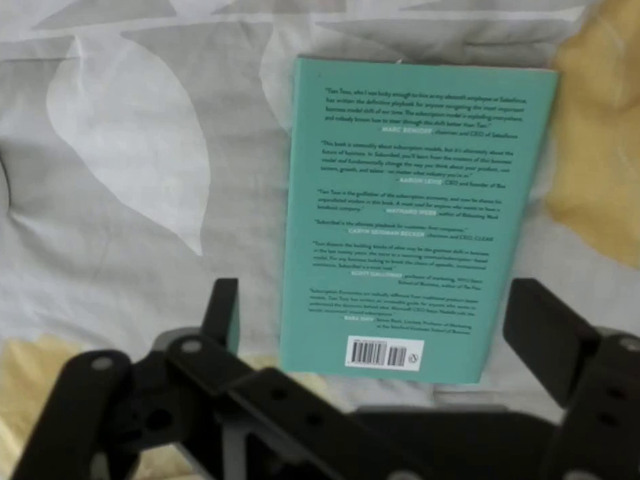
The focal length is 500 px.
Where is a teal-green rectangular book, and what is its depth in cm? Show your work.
Location: (406, 223)
Edge pixels: (408, 380), (425, 65)
Size in pixels = √((425 − 408)² + (380 − 65)²) = 315 px
True size ≈ 24.0 cm
Distance from the camera = focal length × true size / size in pixels = 500 × 24.0 / 315 = 38.1 cm
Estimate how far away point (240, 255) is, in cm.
37.9
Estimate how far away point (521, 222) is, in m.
0.353
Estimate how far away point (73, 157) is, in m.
0.352
